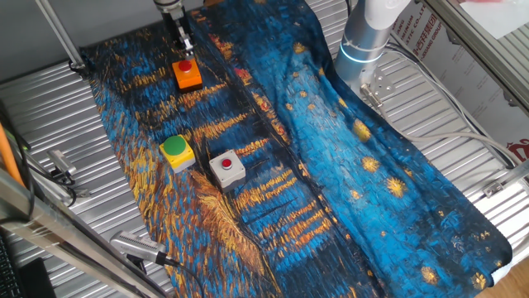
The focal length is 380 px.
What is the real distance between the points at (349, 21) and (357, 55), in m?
0.099
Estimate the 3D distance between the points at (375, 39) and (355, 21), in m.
0.072
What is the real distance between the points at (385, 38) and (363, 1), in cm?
14.7
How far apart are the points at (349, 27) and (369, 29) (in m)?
0.067
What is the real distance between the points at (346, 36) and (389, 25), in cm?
12.1
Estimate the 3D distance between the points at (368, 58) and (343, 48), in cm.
7.7
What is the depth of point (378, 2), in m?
0.887
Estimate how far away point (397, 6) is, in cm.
91.2
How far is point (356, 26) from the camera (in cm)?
99.6
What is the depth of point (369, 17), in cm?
94.0
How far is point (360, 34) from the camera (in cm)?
100.2
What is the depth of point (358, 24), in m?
0.987
